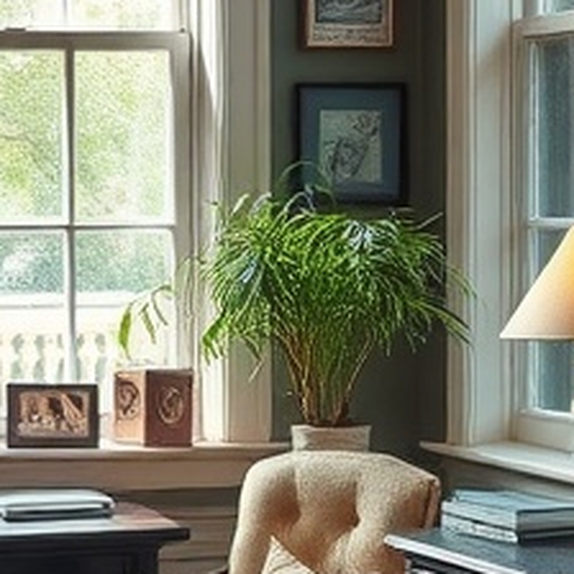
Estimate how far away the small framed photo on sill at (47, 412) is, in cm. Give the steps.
Edge pixels: (6, 416), (99, 416)
True size ≈ 23.0 cm
Size in the image = 99 - 6 = 93 px
Focal length ≈ 2400 px
Depth = focal length · true size / size in the image = 2400 · 23.0 / 93 = 593.5 cm
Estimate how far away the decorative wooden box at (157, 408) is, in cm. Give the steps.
Edge pixels: (111, 408), (193, 408)
True size ≈ 20.4 cm
Size in the image = 193 - 111 = 82 px
Depth = focal length · true size / size in the image = 2400 · 20.4 / 82 = 597.1 cm
